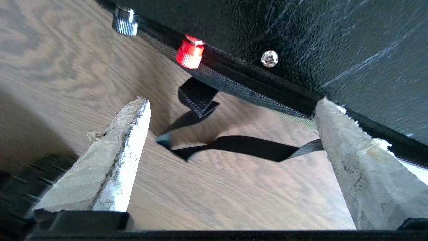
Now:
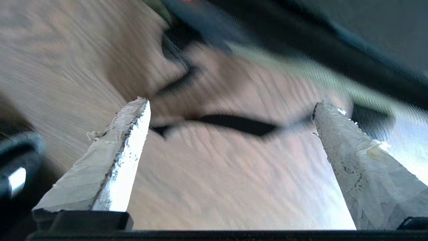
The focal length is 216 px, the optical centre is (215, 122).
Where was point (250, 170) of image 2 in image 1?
[278, 188]
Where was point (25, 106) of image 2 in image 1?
[73, 142]
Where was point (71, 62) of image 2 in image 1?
[110, 103]
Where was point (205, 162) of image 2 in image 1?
[234, 183]
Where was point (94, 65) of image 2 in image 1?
[129, 103]
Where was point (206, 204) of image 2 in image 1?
[237, 222]
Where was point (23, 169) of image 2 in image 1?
hidden
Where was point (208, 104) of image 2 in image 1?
[232, 130]
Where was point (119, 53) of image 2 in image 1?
[151, 92]
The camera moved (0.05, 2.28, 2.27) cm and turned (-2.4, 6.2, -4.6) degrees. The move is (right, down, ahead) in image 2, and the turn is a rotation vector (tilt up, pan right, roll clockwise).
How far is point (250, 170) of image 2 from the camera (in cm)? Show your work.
In image 1: (278, 188)
Lens distortion: small
Without the rotation = (278, 188) rotated by (2.4, -6.2, 4.6) degrees = (248, 181)
Shift in y = 181 − 170 = 11 px
Pixels from centre = 181 − 122 = 59 px
Depth = (focal length × move down − pixels from centre × move ahead) / shift = (216 × 2.28 − 59 × 2.27) / 11 = (492.48 − 133.93) / 11 = 358.55 / 11 = 32.6 cm
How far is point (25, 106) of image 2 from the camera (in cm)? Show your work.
In image 1: (73, 142)
Lens distortion: small
Without the rotation = (73, 142) rotated by (2.4, -6.2, 4.6) degrees = (36, 121)
Shift in y = 121 − 106 = 15 px
Pixels from centre = 121 − 122 = -1 px
Depth = (focal length × move down − pixels from centre × move ahead) / shift = (216 × 2.28 − (-1) × 2.27) / 15 = (492.48 − (-2.27)) / 15 = 494.75 / 15 = 33.0 cm
